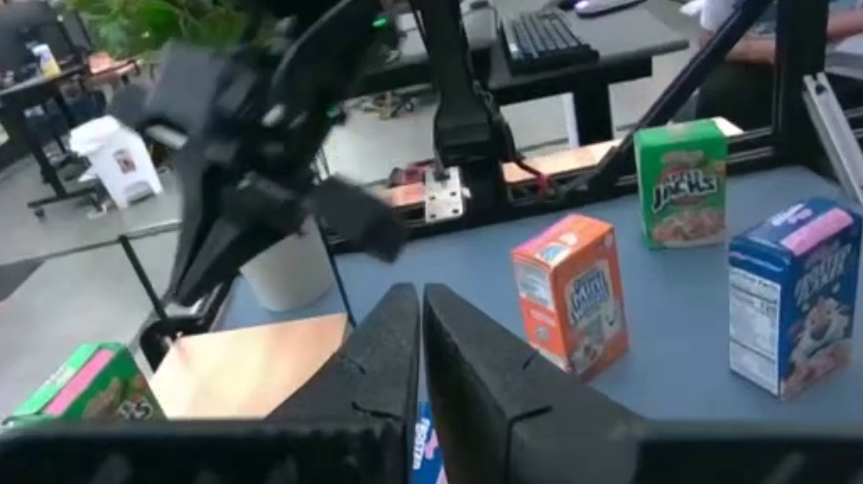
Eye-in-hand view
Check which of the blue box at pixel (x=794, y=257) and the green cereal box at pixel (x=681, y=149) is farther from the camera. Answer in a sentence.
The green cereal box is further away.
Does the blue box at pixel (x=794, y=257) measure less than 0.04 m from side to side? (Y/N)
N.
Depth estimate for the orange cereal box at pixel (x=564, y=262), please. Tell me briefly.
Around 0.40 m.
